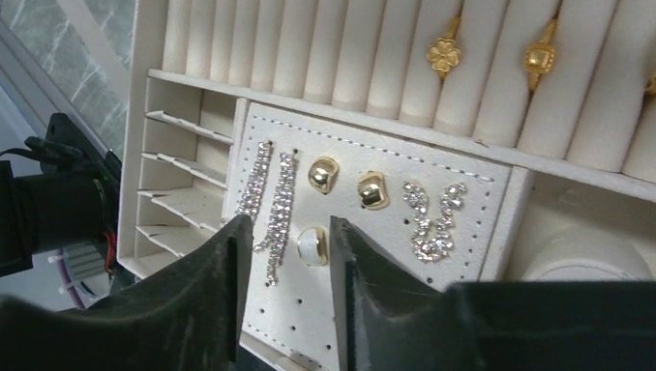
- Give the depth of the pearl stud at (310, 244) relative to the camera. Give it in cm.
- The pearl stud at (310, 244) sits about 15.9 cm away.
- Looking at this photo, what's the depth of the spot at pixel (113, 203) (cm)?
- That's 34.0 cm.
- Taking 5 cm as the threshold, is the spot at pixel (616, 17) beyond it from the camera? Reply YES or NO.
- YES.
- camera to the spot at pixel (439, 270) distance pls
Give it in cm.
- I'd say 13.6 cm.
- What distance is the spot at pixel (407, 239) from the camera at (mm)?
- 141 mm from the camera.
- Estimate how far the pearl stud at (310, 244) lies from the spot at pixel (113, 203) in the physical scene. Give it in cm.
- That's roughly 25.0 cm.
